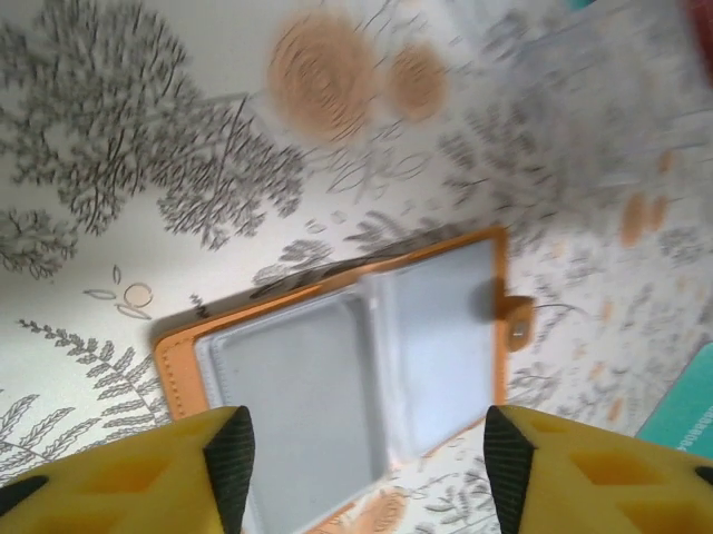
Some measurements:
In this picture, how far from the camera is the point at (41, 63) (m)? Leave out the unit.

0.103

In this picture, how far from the camera is the point at (690, 283) (m)? Leave out the unit.

0.401

In this picture, how far from the camera is the point at (412, 439) (m)? Leave out the unit.

0.196

